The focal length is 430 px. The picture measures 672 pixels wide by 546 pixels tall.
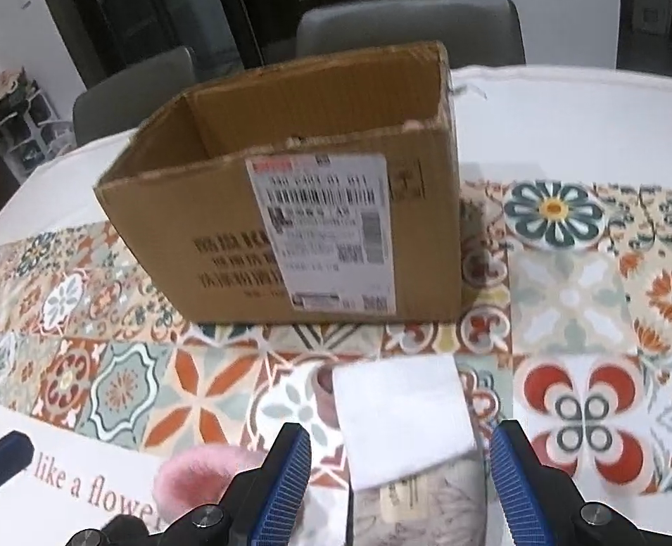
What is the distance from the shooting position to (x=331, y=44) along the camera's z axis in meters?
0.649

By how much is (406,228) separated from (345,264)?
4.8 cm

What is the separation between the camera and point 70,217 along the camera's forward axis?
61.1 cm

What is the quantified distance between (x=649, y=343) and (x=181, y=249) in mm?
326

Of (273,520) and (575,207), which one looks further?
(575,207)

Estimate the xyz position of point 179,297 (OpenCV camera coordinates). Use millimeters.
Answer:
(-124, 17, 328)

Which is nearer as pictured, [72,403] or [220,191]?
[220,191]

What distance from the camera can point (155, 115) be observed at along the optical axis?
0.324 metres

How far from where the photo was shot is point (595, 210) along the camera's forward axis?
330mm

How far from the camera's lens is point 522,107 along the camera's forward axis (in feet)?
1.546

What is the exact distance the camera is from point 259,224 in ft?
0.825

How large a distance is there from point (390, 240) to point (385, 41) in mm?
517

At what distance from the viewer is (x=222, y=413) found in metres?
0.297

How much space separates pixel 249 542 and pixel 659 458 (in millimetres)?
245

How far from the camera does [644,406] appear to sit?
0.695 ft

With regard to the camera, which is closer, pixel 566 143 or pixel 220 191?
pixel 220 191

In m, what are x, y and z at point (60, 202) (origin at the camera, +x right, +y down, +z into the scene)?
(-0.515, -0.142, 0.681)
